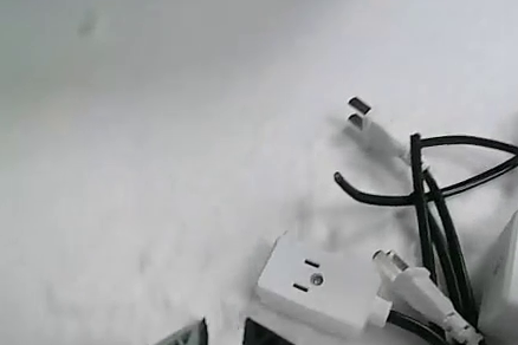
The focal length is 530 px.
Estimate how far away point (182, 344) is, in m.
0.118
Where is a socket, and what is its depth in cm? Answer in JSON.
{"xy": [316, 288], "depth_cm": 22.8}
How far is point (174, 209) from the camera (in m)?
0.284
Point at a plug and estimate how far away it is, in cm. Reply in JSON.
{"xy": [405, 277], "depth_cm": 22.2}
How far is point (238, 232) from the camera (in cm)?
27.0
